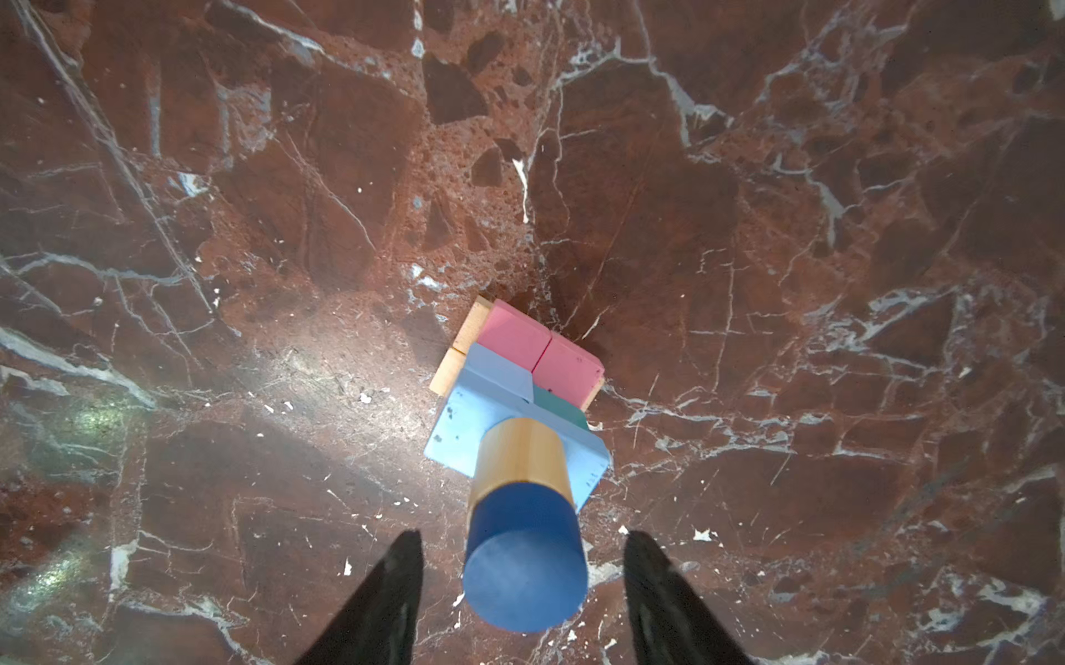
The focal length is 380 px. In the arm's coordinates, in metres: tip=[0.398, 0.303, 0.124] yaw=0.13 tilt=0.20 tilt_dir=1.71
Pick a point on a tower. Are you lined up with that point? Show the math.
Tower: at (490, 414)
Where the gripper would land: (514, 549)
Gap right in the image ≈ -0.009 m
Gap up in the image ≈ 0.015 m
Image right, in the arm's axes = (cos(yaw), sin(yaw)) = (cos(0.13), sin(0.13)) = (0.992, 0.130)
Image up, in the arm's axes = (-sin(yaw), cos(yaw)) = (-0.130, 0.992)
Move = gap right × image right + gap up × image up = -0.009 × (0.992, 0.130) + 0.015 × (-0.130, 0.992) = (-0.011, 0.014) m
Target = tip + move = (0.398, 0.303) + (-0.011, 0.014) = (0.387, 0.317) m
Length of the move = √((-0.011)² + 0.014²) = 0.018 m
Lined up (within 0.02 m)? 0.018 < 0.02, so yes
